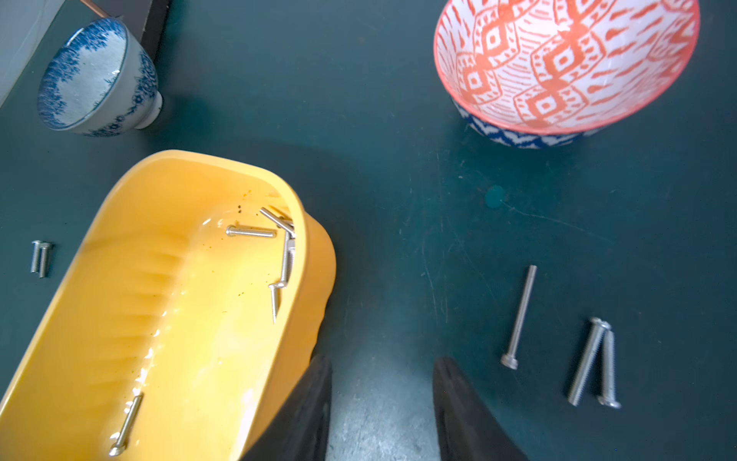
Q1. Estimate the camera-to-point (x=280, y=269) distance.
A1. about 20.2 centimeters

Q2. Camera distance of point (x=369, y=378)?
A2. about 16.4 centimeters

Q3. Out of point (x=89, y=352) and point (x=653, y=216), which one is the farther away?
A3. point (x=89, y=352)

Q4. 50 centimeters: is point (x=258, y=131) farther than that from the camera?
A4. no

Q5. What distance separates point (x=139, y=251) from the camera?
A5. about 19.8 centimeters

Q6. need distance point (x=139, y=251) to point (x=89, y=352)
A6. about 6.9 centimeters

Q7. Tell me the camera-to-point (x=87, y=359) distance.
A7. about 18.2 centimeters

